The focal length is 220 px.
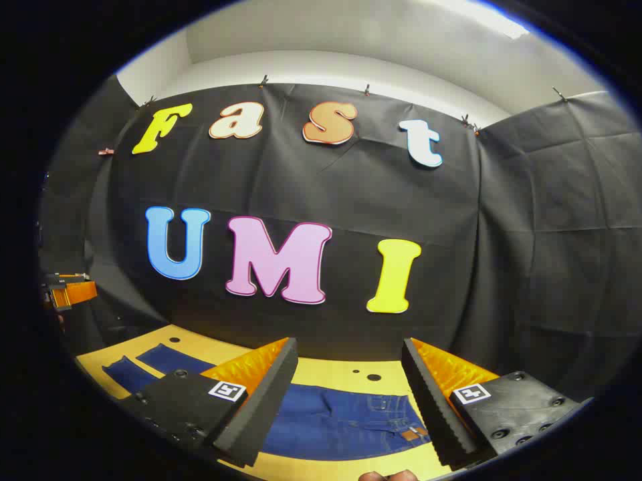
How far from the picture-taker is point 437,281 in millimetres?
694

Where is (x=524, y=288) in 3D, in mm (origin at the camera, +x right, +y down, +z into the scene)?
(690, 186, 465)

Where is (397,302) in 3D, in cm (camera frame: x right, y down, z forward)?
(26.6, 24.9, 69.1)

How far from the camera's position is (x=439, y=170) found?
0.688m

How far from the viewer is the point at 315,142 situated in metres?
0.697

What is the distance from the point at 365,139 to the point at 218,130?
22.76 inches

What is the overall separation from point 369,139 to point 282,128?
33.2cm

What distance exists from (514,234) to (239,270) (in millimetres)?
989

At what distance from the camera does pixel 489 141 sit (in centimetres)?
62.2

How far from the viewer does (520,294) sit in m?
0.477

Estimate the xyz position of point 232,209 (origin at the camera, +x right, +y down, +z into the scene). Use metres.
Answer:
(-0.321, -0.126, 0.717)

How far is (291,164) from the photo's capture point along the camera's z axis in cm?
69.7

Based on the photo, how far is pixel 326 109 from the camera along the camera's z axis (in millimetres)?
703

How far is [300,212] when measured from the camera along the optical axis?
70.1cm

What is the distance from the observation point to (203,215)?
67.4 centimetres

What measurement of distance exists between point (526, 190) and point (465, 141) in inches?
14.38

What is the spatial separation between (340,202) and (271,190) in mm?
244

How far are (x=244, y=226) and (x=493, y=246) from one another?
917mm
